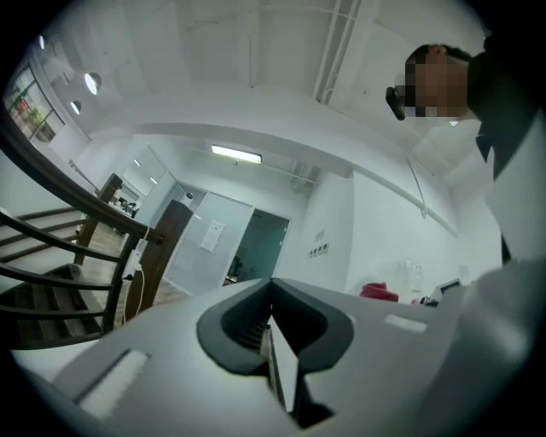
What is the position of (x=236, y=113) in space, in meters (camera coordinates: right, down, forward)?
(-0.356, -1.103, 1.128)

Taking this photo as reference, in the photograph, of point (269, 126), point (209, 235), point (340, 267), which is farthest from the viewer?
point (209, 235)

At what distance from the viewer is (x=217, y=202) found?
2795mm

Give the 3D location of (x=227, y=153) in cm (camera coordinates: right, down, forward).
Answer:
(-85.1, -127.8, 233.1)

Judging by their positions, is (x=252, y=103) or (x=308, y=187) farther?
(x=308, y=187)

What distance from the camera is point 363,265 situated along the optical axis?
67.1 cm

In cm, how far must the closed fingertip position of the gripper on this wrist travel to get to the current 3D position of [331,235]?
111.1

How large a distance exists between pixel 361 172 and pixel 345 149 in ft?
0.847

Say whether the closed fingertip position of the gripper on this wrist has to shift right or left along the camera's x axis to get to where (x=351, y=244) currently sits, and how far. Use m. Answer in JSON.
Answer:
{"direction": "right", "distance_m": 0.511}

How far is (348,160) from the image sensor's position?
0.950 m

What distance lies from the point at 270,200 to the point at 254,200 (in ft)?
1.202

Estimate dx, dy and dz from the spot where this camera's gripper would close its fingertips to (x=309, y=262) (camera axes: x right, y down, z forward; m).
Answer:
(0.444, 0.470, 1.296)

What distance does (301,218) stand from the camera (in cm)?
274.5

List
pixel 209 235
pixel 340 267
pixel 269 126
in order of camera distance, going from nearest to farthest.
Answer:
1. pixel 340 267
2. pixel 269 126
3. pixel 209 235

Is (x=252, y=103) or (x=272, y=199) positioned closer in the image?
(x=252, y=103)

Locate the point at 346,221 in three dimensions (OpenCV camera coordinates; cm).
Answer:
(57.8, 3.1, 88.5)

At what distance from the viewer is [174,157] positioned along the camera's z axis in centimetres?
268.5

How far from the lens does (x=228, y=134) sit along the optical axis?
3.661ft

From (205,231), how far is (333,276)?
2480mm

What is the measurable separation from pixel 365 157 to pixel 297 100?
47.32 inches

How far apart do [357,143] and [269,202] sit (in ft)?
6.770

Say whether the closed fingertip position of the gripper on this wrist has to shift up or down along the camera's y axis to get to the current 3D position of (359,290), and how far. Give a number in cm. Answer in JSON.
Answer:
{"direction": "down", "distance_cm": 38.4}

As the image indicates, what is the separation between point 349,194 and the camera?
970 millimetres

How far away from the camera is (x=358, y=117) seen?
4.249ft

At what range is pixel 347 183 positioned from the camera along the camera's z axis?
3.435 ft

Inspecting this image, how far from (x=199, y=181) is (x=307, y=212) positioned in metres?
2.744
